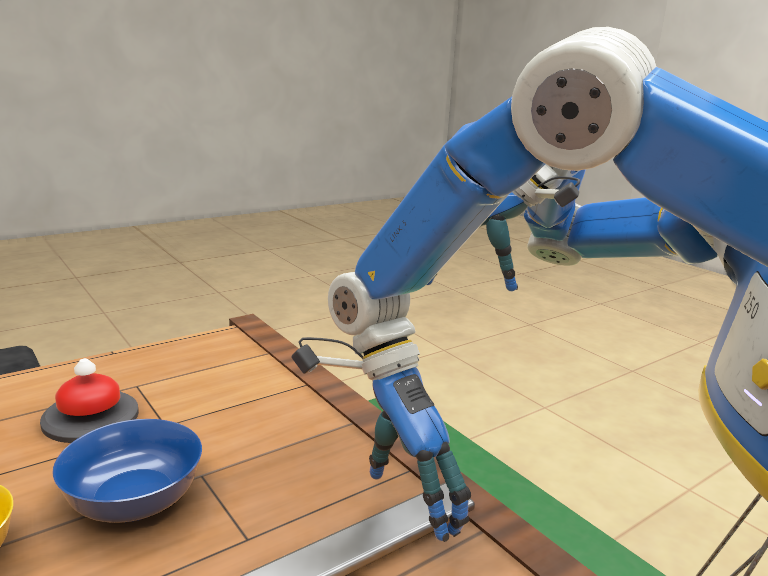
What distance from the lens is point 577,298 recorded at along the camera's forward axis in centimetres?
370.3

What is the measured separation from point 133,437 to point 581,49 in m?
0.661

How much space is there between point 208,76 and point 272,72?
0.525m

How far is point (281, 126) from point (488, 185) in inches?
190.98

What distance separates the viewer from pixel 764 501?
2022mm

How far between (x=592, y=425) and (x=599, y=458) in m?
0.216

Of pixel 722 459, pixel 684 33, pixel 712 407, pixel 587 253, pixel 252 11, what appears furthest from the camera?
pixel 252 11

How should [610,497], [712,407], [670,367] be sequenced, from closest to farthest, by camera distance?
[712,407], [610,497], [670,367]

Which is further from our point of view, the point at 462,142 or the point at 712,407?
the point at 712,407

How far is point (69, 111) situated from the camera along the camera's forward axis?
13.781 ft

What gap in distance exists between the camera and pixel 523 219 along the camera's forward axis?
18.076 ft

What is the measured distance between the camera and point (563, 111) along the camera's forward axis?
0.470 m

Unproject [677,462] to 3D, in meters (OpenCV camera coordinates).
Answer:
(1.020, 0.606, 2.200)

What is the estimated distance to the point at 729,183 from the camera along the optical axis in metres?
0.444

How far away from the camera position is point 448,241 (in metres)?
0.603

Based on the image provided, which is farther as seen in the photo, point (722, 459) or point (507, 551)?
point (722, 459)

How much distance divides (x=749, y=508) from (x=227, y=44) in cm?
466.2

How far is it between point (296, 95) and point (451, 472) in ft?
16.043

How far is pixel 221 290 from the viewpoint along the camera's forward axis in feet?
11.586

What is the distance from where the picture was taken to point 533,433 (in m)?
2.326

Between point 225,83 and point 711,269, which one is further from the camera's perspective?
point 225,83

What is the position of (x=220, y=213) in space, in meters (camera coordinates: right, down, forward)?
(-1.306, -0.595, 5.059)

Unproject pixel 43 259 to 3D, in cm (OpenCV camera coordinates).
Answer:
(-208.2, -17.4, 387.1)
